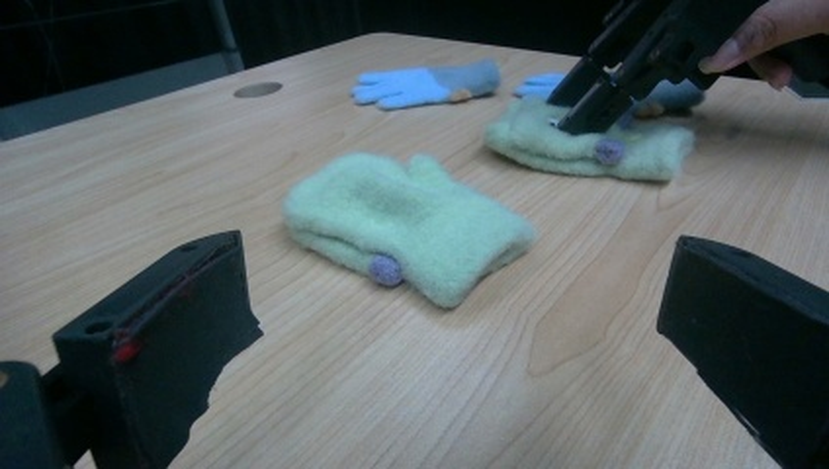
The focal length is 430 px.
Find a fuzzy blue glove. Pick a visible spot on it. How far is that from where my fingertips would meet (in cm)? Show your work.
Where the fingertips would meet: at (450, 263), depth ≈ 11.4 cm
Fuzzy blue glove: at (425, 85), depth ≈ 37.8 cm
Ahead = object depth - fingertip depth = 37.8 - 11.4 = 26.4 cm
Right of the fingertips ≈ 0.0 cm
Down from the fingertips ≈ -14.1 cm
Total distance = √(ahead² + right² + down²) = √(26.4² + 0.0² + (-14.1)²) = 29.9 cm
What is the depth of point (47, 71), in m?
1.246
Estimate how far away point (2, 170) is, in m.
0.326
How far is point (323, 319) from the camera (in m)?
0.176
